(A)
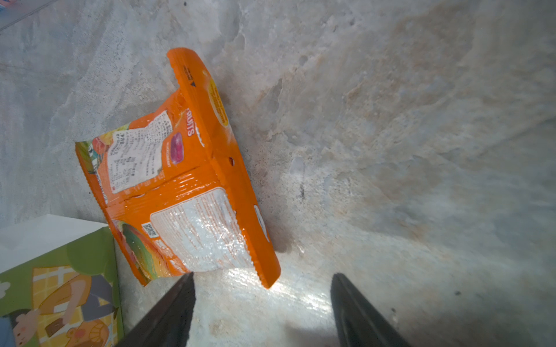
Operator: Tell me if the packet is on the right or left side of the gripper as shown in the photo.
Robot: left
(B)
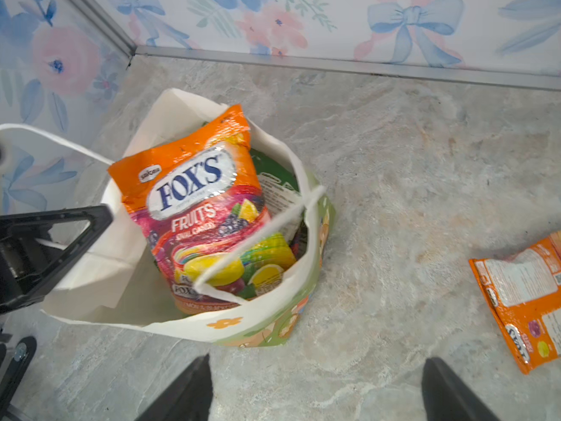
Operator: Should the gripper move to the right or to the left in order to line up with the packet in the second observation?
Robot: right
